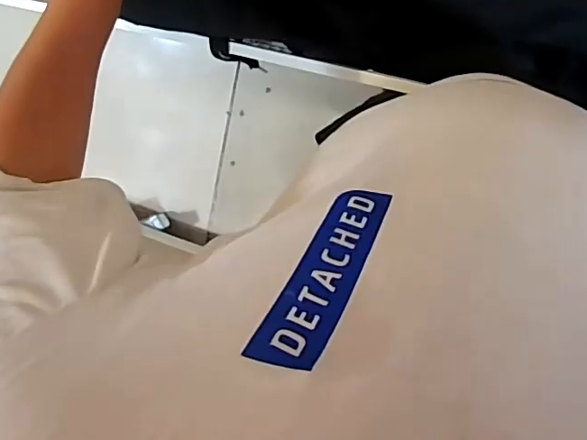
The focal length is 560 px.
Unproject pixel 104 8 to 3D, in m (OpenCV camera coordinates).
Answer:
(-0.175, -0.185, 0.458)

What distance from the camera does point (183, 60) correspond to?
1.555m

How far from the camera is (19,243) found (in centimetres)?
33.1

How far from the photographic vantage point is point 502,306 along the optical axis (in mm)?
267

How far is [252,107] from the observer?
1.510m

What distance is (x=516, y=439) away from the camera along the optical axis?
0.207 metres

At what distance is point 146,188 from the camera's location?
172.4 centimetres

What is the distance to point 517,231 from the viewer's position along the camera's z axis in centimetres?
30.6

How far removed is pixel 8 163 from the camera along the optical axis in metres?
0.383

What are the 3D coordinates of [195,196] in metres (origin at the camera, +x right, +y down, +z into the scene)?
(-0.289, -0.064, 1.631)

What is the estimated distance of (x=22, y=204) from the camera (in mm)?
356
